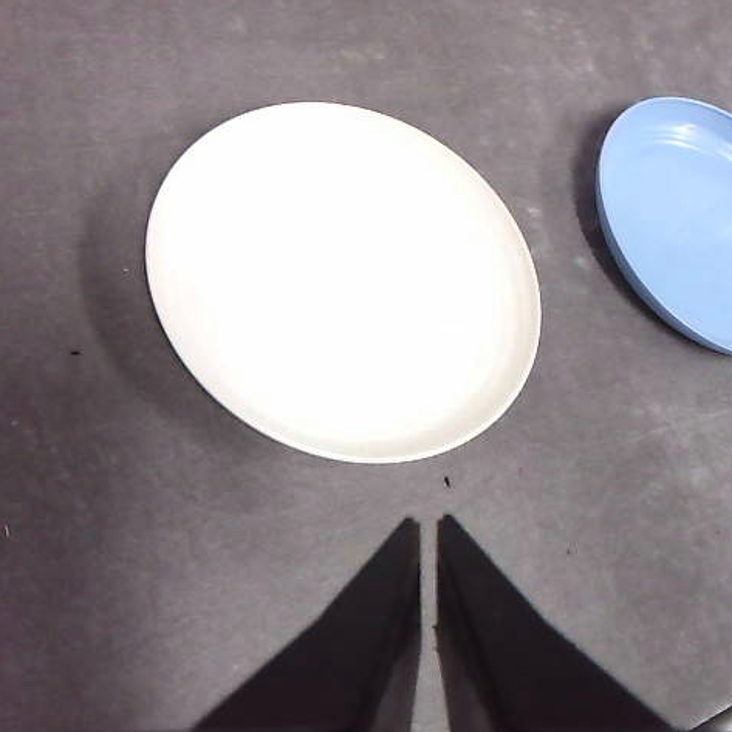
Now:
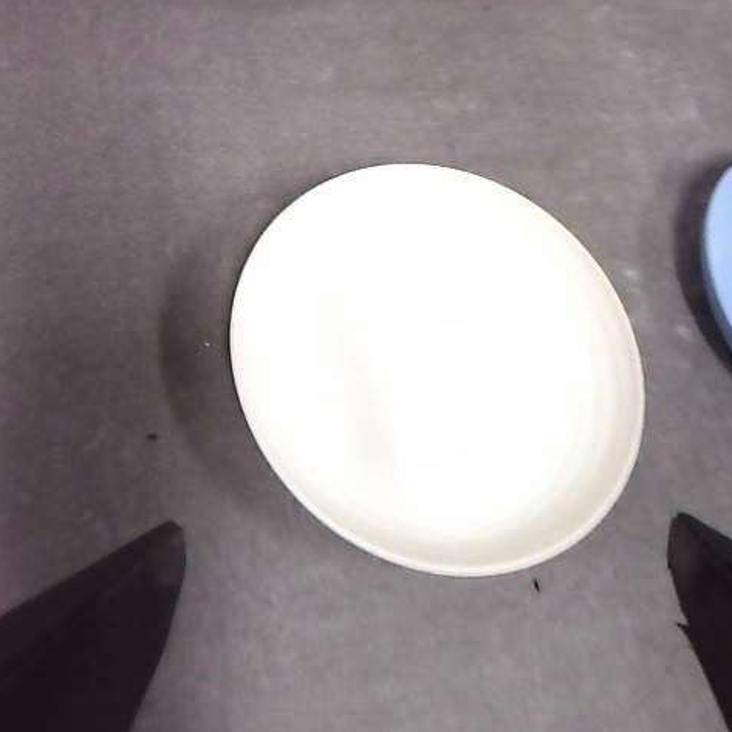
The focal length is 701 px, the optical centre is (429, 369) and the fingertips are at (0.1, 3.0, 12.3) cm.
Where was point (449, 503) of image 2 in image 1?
[363, 409]
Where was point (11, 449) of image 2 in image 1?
out of view
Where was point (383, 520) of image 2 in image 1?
[301, 425]
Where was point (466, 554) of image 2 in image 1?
[377, 450]
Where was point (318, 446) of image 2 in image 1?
[236, 358]
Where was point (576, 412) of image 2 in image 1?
[481, 330]
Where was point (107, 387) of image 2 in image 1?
[30, 308]
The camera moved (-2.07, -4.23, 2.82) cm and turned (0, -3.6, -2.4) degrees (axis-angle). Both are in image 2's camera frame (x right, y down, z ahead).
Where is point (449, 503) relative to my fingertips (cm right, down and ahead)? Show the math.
Match in image 1: (363, 409)
Lens distortion: small
Corrected for the turn = (363, 409) rotated by (0, 3.6, 2.4) degrees = (406, 407)
Disparity in y = 407 - 503 = -96 px
Pixels from centre = 407 - 369 = 38 px
Depth = (focal length * move down - pixels from centre * move ahead) / disparity = (701 * (-4.23) - 38 * 2.82) / (-96) = (-2965.23 - 107.16) / (-96) = -3072.39 / (-96) = 32.0 cm
Right of the camera = (x - centre x) * depth / focal length = (449 - 429) * 32.0 / 701 = 0.9 cm
Down from the camera = (y - centre y) * depth / focal length = (503 - 369) * 32.0 / 701 = 6.1 cm
Offset = (right, down, depth) - fingertips = (0.9, 6.1, 32.0) - (0.1, 3.0, 12.3) = (0.8, 3.1, 19.7) cm
Between the fingers? no
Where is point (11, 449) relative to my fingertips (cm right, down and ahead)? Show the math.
Match in image 1: out of view, so can't triangulate
Estimated depth ~ 27.6 cm
Right of the camera ~ -16.3 cm
Down from the camera ~ 3.1 cm
Offset = (right, down, depth) - fingertips = (-16.3, 3.1, 27.6) - (0.1, 3.0, 12.3) = (-16.4, 0.1, 15.3) cm
Between the fingers? no
